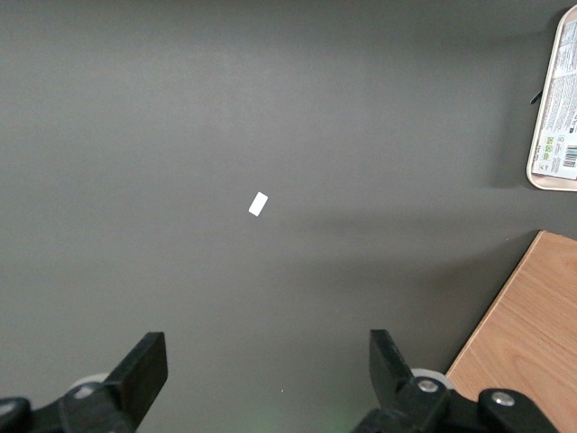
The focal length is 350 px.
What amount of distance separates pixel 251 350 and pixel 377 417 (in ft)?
1.955

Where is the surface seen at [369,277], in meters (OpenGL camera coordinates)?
(0.134, -0.096, -0.600)

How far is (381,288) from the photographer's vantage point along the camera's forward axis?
0.606 m

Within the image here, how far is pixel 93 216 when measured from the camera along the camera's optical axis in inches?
22.26

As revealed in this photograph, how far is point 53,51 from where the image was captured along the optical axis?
50.0 centimetres

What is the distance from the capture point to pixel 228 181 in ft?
1.820

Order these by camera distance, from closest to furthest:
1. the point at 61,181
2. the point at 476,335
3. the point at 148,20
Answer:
the point at 148,20
the point at 61,181
the point at 476,335

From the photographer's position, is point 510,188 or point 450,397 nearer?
point 450,397

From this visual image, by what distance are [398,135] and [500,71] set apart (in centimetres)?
16.9

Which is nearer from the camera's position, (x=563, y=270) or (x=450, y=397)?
(x=450, y=397)

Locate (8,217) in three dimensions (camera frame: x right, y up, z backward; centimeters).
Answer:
(-45.8, 0.5, -56.3)

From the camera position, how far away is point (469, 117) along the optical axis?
1.725ft

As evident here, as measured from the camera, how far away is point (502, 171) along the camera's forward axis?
0.547 meters

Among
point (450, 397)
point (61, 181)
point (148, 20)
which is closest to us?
point (450, 397)

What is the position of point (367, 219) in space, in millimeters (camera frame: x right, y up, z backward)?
(125, 3, -572)

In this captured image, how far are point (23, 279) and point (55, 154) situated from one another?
226 millimetres

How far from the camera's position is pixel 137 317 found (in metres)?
0.616

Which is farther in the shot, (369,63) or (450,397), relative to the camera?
(369,63)

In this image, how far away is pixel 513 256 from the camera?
0.587 meters

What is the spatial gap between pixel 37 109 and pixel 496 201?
0.725m

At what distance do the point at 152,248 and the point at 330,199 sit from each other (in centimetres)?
30.5

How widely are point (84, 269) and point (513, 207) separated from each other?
2.356 feet

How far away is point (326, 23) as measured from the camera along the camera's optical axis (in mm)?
494
